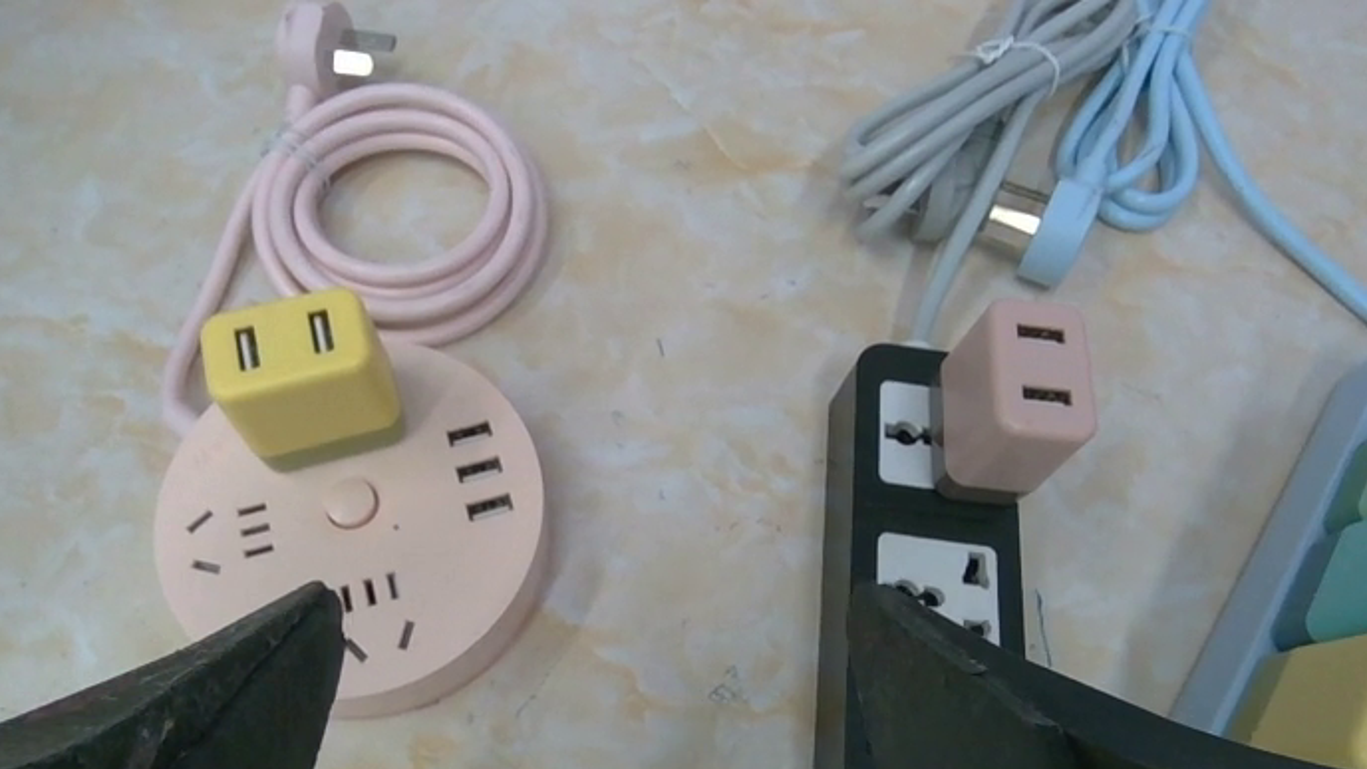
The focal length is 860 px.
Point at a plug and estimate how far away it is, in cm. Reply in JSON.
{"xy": [299, 372], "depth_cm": 20.5}
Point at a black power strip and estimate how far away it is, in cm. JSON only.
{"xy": [942, 541], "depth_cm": 24.1}
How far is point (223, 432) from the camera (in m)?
0.246
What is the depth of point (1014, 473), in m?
0.225
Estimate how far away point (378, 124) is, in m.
0.307
